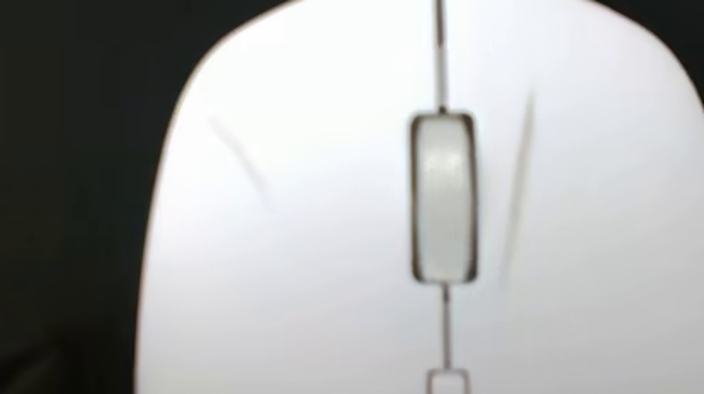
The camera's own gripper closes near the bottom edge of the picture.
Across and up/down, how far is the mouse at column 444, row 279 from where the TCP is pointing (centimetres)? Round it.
0 centimeters to the right, then 2 centimeters up.
